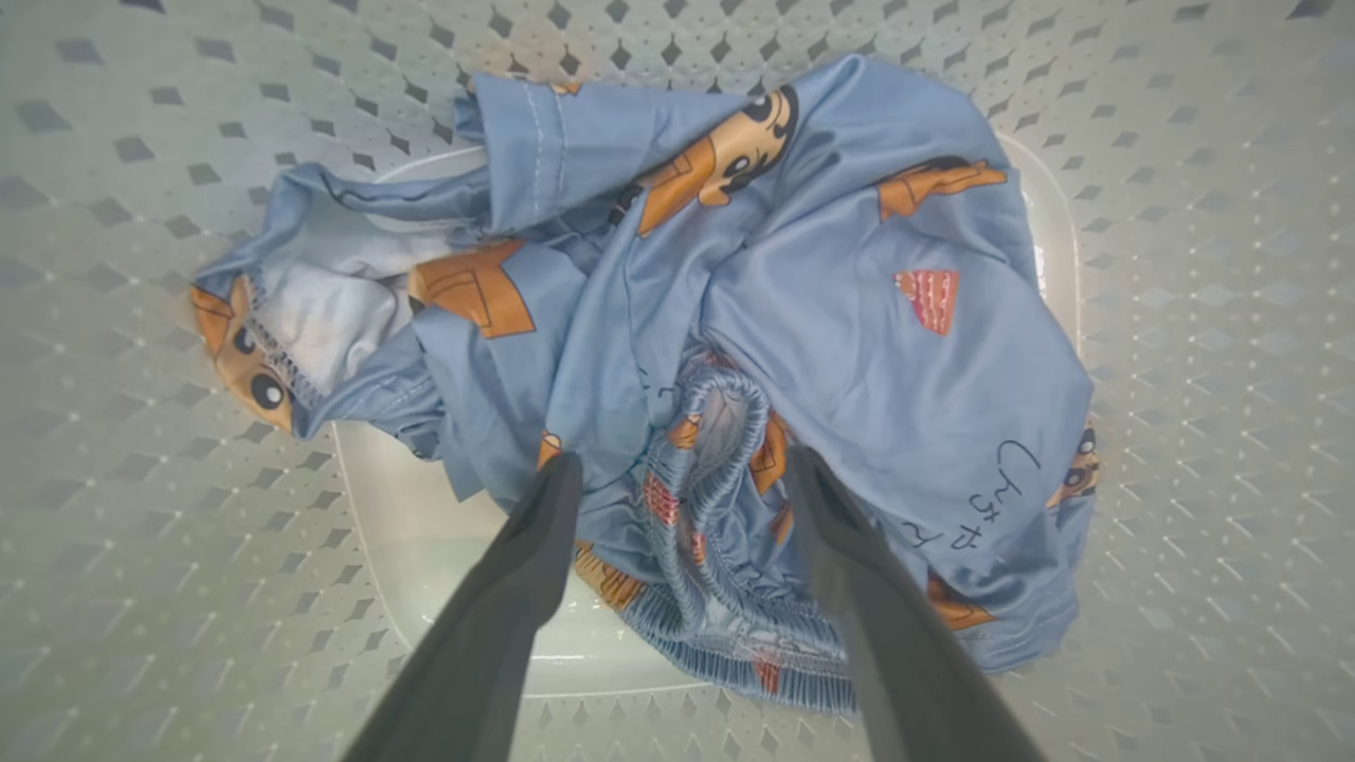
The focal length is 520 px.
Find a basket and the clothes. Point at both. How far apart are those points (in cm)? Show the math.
Basket: at (137, 423), depth ~ 9.7 cm
Clothes: at (847, 328), depth ~ 13.9 cm
Gap in the image plane ~ 15.1 cm
Depth gap = 13.9 - 9.7 = 4.2 cm
Distance = sqrt(gap in the image plane**2 + depth gap**2) = sqrt(15.1**2 + 4.2**2) = 15.7 cm
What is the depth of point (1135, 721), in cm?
13.3
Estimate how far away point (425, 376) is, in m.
0.132
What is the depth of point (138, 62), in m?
0.080
